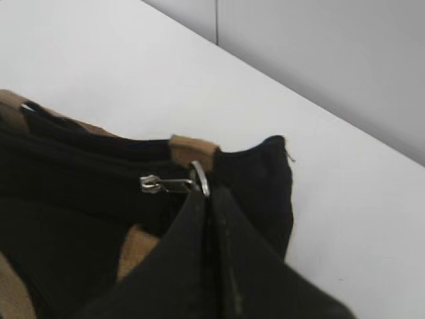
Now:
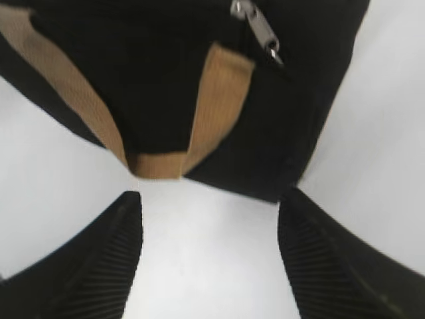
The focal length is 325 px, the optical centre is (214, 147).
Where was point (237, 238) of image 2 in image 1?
out of view
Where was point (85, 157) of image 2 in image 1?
out of view
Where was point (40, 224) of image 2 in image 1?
out of view
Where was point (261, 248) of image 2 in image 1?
out of view
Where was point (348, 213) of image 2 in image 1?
out of view
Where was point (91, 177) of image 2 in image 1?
out of view
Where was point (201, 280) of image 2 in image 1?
out of view
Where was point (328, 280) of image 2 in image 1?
on the gripper
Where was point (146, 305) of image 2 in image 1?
out of view
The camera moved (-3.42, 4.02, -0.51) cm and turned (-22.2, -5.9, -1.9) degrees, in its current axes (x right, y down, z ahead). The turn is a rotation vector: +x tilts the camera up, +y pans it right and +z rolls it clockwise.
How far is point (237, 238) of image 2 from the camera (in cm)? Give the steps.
In image 1: out of view, so can't triangulate
Depth ≈ 26.9 cm
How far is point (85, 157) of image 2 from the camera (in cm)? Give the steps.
In image 1: out of view, so can't triangulate
Depth ≈ 30.3 cm
